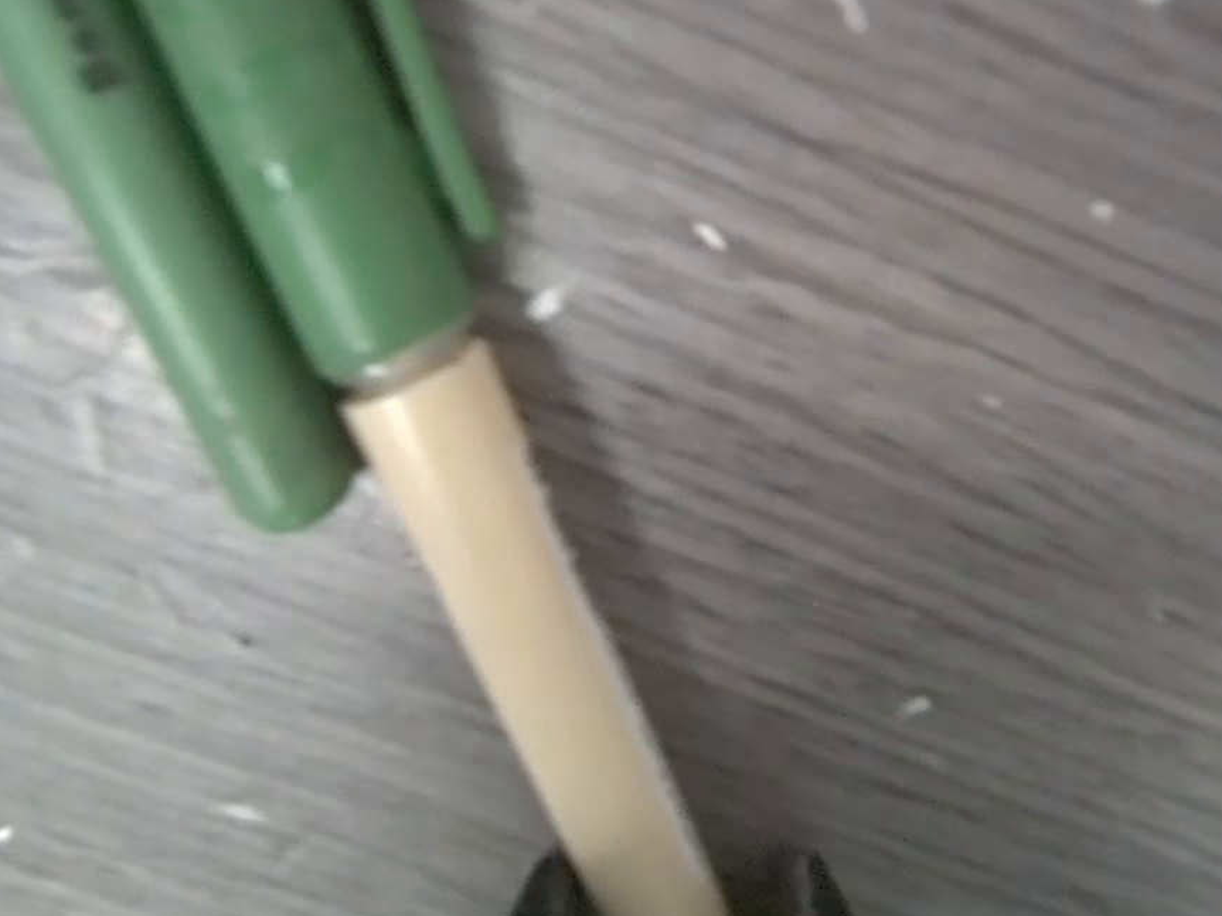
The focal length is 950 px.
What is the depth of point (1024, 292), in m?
0.079
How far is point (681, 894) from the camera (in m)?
0.086
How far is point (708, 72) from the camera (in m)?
0.076
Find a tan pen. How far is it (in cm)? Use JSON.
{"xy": [548, 673], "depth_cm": 7.9}
